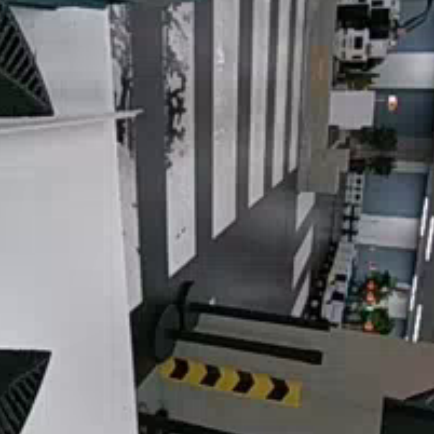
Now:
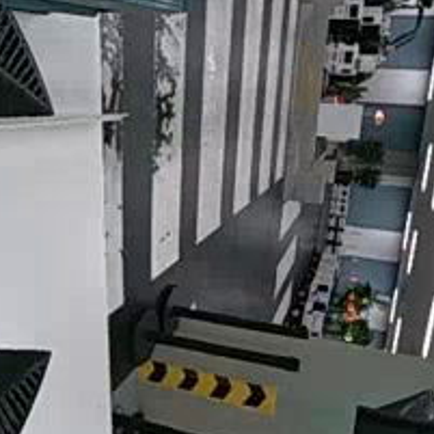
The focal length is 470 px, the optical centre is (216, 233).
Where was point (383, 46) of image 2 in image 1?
[393, 30]
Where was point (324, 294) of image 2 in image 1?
[343, 284]
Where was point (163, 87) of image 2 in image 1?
[172, 82]
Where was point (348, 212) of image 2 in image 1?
[363, 201]
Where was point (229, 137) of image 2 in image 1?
[242, 129]
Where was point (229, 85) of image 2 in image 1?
[239, 77]
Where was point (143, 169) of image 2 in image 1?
[157, 166]
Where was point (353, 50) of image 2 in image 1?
[362, 36]
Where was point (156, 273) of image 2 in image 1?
[173, 269]
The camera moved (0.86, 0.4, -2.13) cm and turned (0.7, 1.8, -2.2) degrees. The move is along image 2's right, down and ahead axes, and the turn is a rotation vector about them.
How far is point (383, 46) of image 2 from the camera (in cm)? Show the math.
Match in image 1: (393, 30)
Lens distortion: small
With the camera's turn undone = (393, 30) rotated by (-0.7, -1.8, 2.2) degrees = (383, 46)
Parallax in x = 383 - 383 = 0 px, too small to triangulate
Depth ≈ 922.6 cm
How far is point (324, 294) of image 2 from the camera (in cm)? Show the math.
Match in image 1: (343, 284)
Lens distortion: small
With the camera's turn undone = (343, 284) rotated by (-0.7, -1.8, 2.2) degrees = (325, 294)
Parallax in x = 325 - 324 = 1 px, too small to triangulate
Depth ≈ 1007.9 cm
